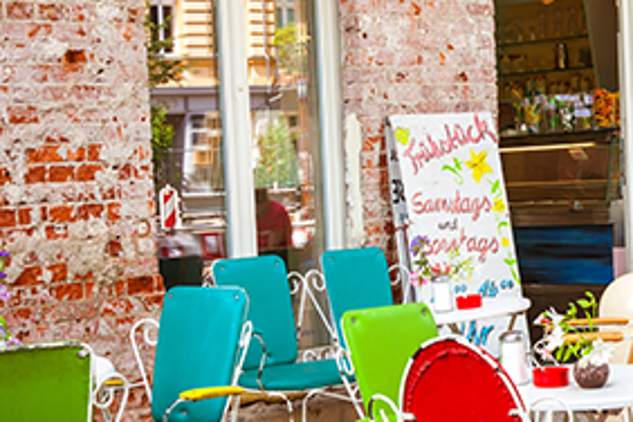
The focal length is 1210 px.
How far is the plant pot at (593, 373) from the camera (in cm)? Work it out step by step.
Opposite edges: (573, 375), (609, 375)
True size ≈ 10.8 cm
Size in the image = 609 - 573 = 36 px
Distance from the camera = focal length × true size / size in the image = 1210 × 10.8 / 36 = 363.0 cm
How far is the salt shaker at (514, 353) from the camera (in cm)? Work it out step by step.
Opposite edges: (513, 329), (517, 384)
True size ≈ 17.8 cm
Size in the image = √((517 - 513)² + (384 - 329)²) = 55 px
Distance from the camera = focal length × true size / size in the image = 1210 × 17.8 / 55 = 391.6 cm
